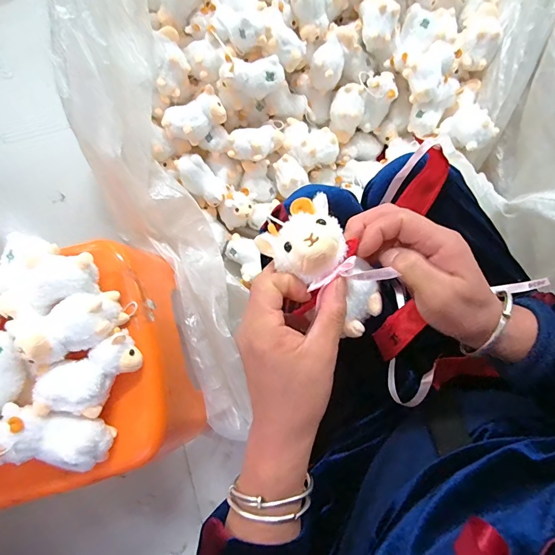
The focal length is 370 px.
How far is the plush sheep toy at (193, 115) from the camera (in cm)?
73.3
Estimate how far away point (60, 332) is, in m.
0.425
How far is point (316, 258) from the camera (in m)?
0.266
